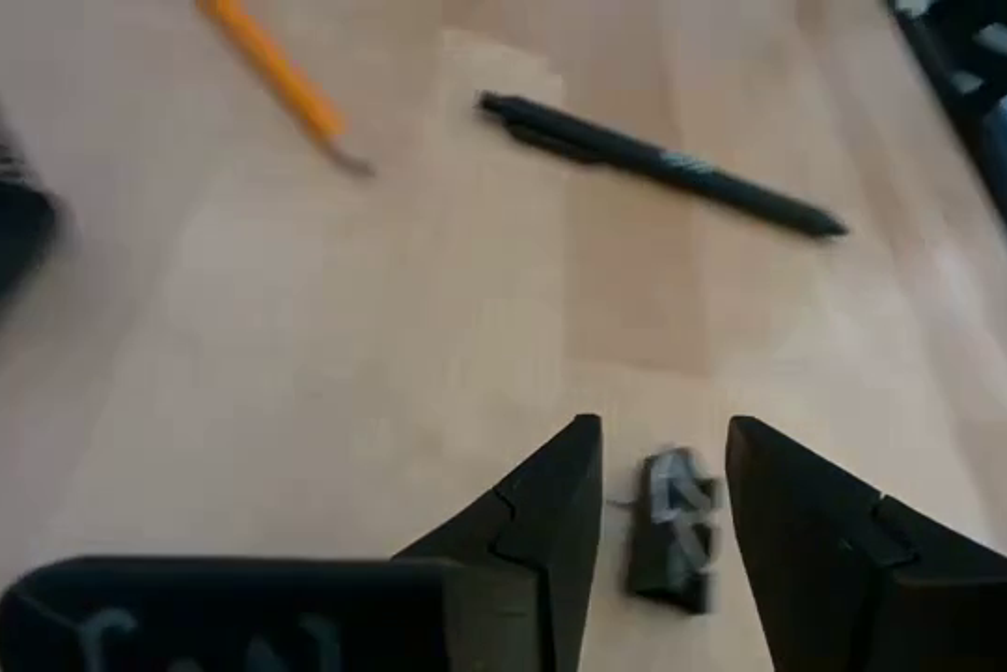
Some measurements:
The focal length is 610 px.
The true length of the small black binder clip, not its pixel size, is 0.036 m.
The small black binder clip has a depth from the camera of 0.133 m.
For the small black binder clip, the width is 0.018 m.
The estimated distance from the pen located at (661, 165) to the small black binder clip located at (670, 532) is 0.129 m.
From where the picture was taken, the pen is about 0.209 m away.
